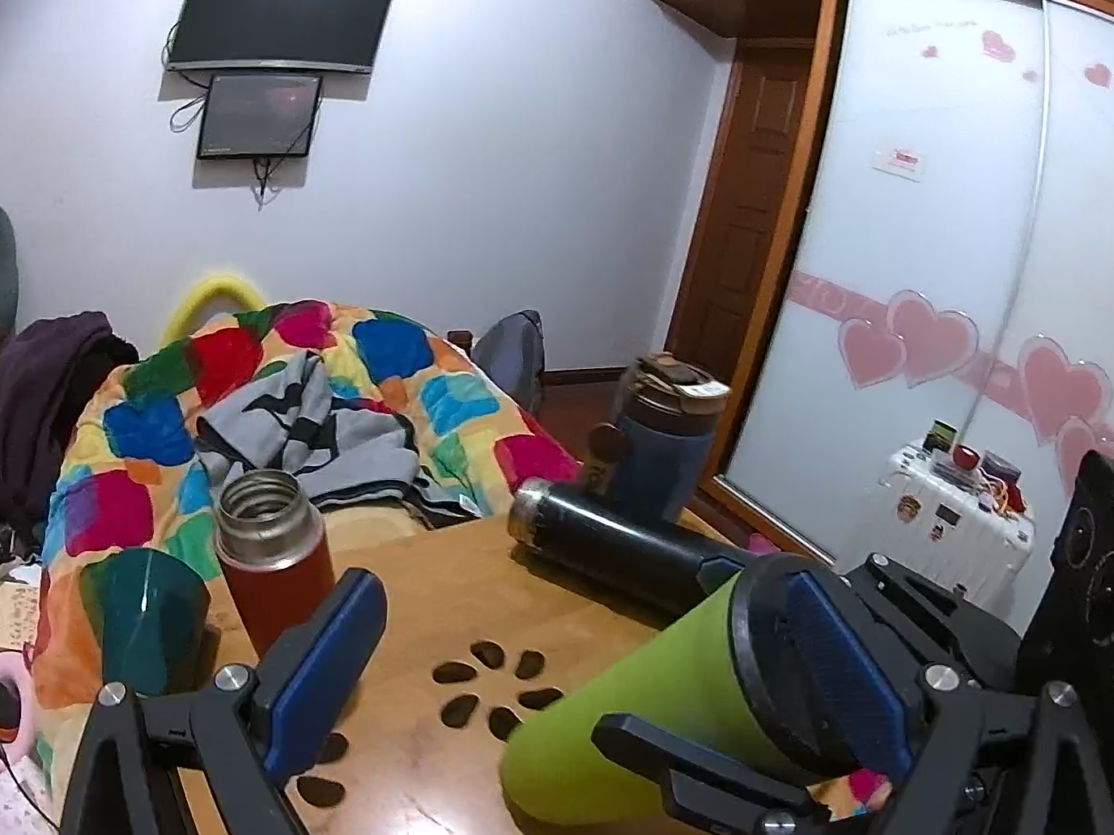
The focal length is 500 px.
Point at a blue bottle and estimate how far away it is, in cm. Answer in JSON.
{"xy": [665, 437], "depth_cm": 36.0}
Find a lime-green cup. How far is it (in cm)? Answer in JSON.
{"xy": [644, 688], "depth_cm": 12.8}
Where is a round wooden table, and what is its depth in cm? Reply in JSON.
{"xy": [426, 825], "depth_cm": 18.0}
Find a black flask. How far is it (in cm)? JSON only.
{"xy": [620, 558], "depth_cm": 34.4}
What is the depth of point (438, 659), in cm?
28.3
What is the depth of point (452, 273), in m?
1.903
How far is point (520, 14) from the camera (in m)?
1.440
